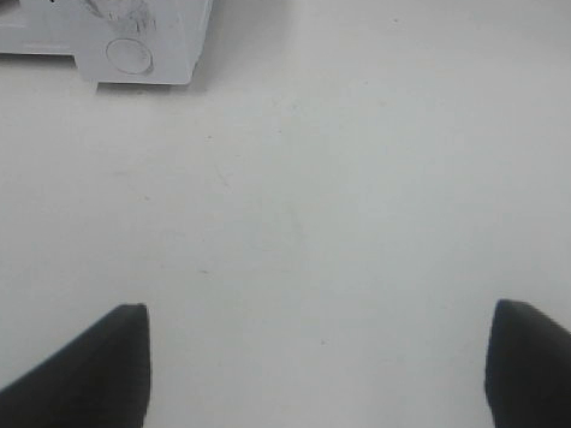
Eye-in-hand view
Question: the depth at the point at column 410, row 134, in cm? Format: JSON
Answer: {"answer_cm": 50.1}

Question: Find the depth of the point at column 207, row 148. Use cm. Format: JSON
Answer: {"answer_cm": 49.4}

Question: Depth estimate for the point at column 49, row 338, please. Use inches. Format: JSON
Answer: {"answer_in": 15.5}

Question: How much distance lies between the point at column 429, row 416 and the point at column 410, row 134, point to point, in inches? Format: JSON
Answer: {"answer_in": 9.4}

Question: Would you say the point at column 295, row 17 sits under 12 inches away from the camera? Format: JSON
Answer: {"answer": false}

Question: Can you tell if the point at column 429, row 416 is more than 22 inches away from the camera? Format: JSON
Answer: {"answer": false}

